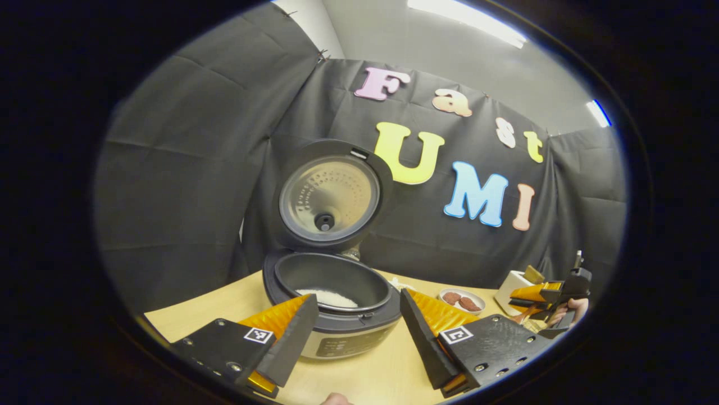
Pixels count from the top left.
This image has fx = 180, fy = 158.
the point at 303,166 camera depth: 306 mm
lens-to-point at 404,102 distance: 902 mm
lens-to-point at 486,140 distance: 836 mm
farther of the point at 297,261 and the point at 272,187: The point at 272,187
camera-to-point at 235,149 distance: 664 mm
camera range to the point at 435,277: 895 mm
